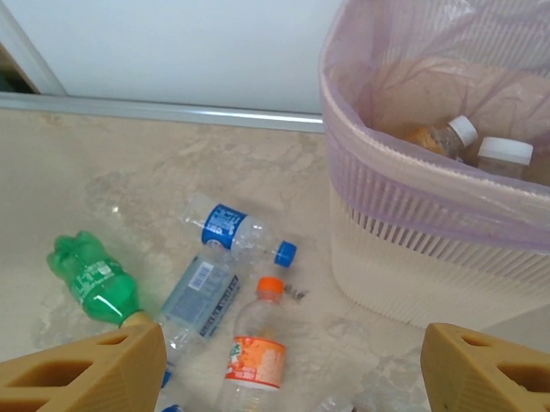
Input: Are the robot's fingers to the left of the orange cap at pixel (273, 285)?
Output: No
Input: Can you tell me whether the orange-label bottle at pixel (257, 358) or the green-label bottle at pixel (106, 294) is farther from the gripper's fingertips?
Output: green-label bottle
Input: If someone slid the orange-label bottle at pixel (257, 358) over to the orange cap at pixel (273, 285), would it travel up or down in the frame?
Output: up
